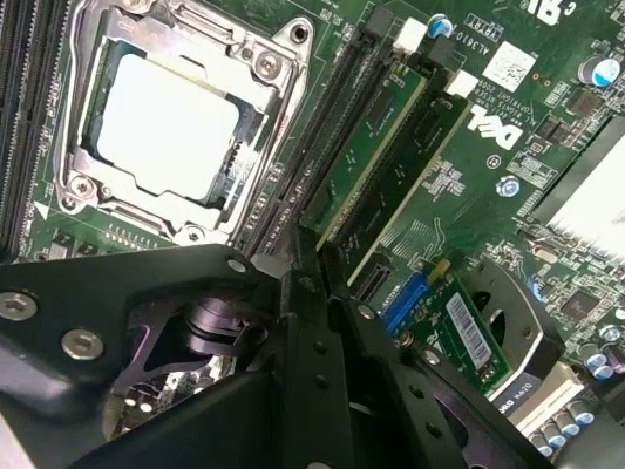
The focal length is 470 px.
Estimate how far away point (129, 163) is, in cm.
17.0
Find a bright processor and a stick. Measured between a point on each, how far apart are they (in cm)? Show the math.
Bright processor: at (164, 123), depth ≈ 16.1 cm
Stick: at (369, 147), depth ≈ 15.4 cm
Offset in the image plane ≈ 7.1 cm
Depth offset = 16.1 - 15.4 = 0.7 cm
Distance = √(offset in the image plane² + depth offset²) = √(7.1² + 0.7²) = 7.1 cm
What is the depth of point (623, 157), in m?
0.155
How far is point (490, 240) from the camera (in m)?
0.183
